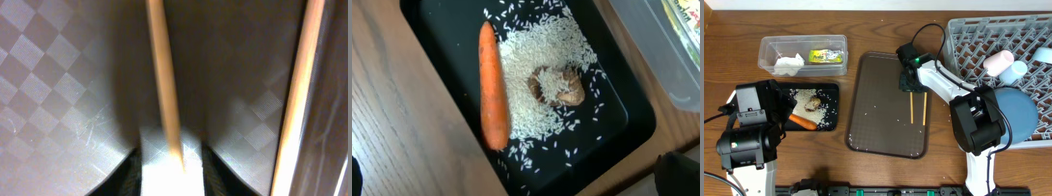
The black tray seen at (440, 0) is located 282 mm from the end effector's fingertips.
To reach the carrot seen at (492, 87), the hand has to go left.
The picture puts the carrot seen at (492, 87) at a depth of 331 mm.
